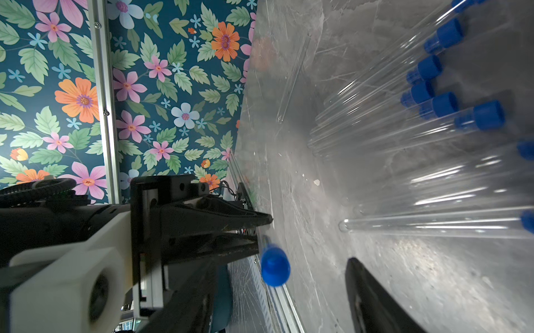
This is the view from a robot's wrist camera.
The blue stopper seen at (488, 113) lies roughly 15.1 cm from the fingertips.
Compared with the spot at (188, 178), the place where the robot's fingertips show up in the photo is lower.
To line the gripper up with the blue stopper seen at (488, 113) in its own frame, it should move 12.8 cm to the right and 6.2 cm up.
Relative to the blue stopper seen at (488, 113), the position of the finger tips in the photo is lower.
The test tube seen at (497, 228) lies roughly 13.6 cm from the fingertips.
